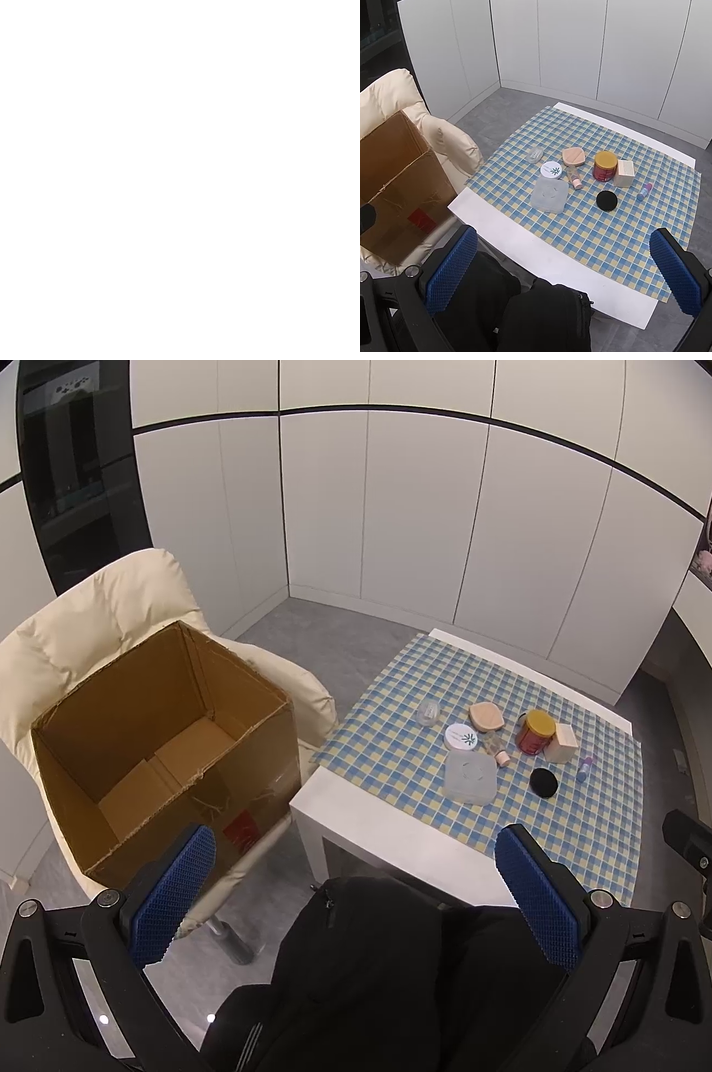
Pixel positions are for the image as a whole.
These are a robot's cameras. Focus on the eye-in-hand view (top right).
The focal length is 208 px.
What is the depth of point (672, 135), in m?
1.355
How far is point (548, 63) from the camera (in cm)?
137.9
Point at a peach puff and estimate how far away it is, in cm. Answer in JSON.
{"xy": [573, 157], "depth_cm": 56.3}
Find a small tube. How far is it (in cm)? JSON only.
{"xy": [573, 180], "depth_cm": 51.1}
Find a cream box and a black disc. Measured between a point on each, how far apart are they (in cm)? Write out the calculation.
Cream box: at (624, 174), depth ≈ 48.6 cm
Black disc: at (607, 200), depth ≈ 48.8 cm
Gap in the image plane ≈ 7.7 cm
Depth gap = 48.8 - 48.6 = 0.2 cm
Total distance = sqrt(gap in the image plane^2 + depth gap^2) = sqrt(7.7^2 + 0.2^2) = 7.7 cm
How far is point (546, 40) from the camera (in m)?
1.241
